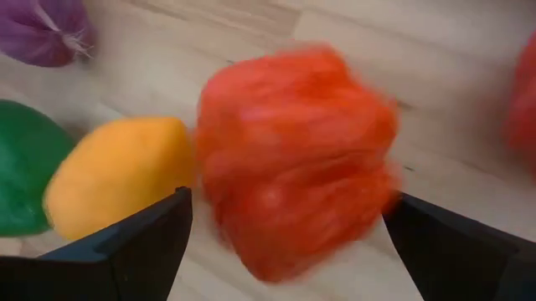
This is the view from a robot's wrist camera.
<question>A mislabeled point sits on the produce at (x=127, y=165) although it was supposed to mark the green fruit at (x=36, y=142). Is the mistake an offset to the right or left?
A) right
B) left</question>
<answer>A)</answer>
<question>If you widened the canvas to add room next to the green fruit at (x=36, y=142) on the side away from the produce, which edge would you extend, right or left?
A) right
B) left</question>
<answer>B)</answer>
